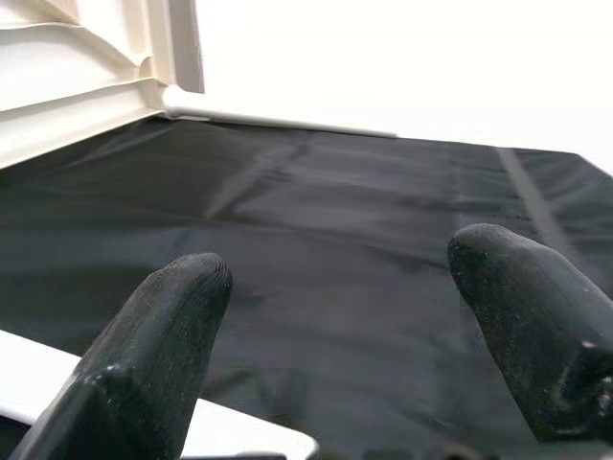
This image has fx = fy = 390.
(1) From this vantage point, how far off is point (340, 148)?
Solution: 512 mm
(2) From this vantage point, how far off is point (176, 318)?
Solution: 70 mm
(3) From this vantage point, how far off is point (433, 116)?
Solution: 562 mm
(4) From this vantage point, how far off is point (57, 38)?
Solution: 432 mm
(5) From this vantage point, how far off is point (560, 160)?
Solution: 513 mm
(6) From this vantage point, how far off is point (147, 394)?
Solution: 60 mm
